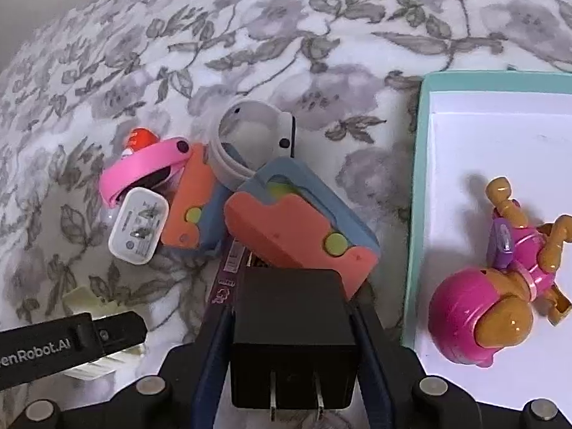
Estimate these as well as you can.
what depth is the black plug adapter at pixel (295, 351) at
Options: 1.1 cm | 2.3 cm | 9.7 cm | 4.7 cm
9.7 cm
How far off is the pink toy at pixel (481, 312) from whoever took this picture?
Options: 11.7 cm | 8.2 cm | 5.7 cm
11.7 cm
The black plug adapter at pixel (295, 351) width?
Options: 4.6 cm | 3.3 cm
3.3 cm
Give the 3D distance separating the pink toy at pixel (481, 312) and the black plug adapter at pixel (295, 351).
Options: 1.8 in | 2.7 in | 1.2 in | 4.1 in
2.7 in
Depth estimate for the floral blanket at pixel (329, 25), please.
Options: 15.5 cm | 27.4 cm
27.4 cm
